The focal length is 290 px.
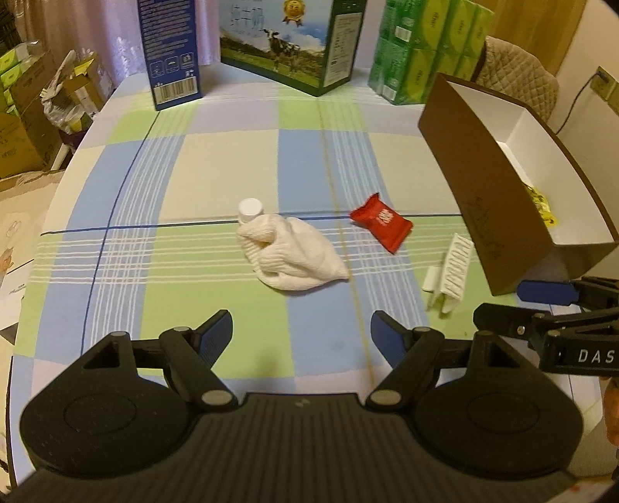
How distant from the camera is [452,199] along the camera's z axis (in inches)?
15.16

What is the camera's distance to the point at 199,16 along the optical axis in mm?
917

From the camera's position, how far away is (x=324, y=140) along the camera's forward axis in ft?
1.38

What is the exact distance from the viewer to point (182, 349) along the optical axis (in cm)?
8.3

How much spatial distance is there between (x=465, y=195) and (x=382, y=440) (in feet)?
1.29

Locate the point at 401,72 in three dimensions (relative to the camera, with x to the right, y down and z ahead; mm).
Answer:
(187, -324, 450)

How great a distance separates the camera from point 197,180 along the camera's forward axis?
1.168ft

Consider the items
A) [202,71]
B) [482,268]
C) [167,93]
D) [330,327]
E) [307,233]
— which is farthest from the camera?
[202,71]

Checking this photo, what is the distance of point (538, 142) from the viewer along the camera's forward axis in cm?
40.1

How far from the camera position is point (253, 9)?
40.4 centimetres

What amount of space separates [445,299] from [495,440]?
25.3cm

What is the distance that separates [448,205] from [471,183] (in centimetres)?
4.9

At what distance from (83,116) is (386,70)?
0.96m

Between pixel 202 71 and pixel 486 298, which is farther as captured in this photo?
pixel 202 71

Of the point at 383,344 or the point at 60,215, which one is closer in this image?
the point at 383,344

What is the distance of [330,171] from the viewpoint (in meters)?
0.39

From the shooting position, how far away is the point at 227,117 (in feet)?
1.42

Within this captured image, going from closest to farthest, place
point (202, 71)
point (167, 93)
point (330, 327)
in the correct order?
point (330, 327)
point (167, 93)
point (202, 71)

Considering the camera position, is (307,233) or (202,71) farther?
(202,71)

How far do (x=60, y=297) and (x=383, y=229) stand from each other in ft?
1.29

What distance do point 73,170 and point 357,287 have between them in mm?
462

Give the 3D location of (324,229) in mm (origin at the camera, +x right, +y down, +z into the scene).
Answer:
(26, -19, 333)

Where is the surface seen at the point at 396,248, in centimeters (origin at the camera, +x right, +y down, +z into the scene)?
(10.9, 0.4, 32.3)
